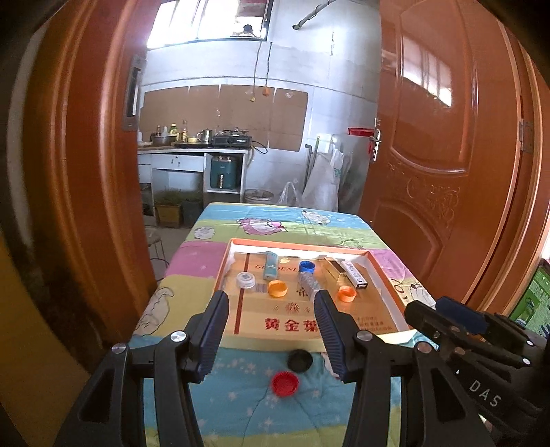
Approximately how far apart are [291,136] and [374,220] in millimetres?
1395

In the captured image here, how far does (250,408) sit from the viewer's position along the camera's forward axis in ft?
0.554

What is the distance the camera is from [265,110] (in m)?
1.824

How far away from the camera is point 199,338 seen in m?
0.075

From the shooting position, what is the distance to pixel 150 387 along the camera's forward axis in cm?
16.1

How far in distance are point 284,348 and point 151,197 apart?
6.417 feet

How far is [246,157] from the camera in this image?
1626 millimetres

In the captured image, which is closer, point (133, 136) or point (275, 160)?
point (133, 136)

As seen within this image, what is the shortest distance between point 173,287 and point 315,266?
0.257 meters

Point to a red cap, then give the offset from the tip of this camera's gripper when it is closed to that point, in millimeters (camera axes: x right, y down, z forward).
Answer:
(284, 383), offset (13, 125, 65)

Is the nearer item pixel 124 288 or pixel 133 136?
pixel 133 136

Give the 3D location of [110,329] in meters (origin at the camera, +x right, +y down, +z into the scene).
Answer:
(-0.202, 0.110, 0.186)

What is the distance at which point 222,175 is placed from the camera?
1.724m

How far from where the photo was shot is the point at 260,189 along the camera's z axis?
217.5 cm

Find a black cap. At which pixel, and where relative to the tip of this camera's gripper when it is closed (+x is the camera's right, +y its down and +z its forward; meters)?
(300,360), offset (0.032, 0.108, 0.091)

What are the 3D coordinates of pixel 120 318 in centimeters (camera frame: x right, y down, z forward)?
(-19.9, 10.1, 20.7)

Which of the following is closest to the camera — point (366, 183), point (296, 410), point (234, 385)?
point (296, 410)

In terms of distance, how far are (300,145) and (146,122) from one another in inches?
67.73

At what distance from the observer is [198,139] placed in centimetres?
184.4
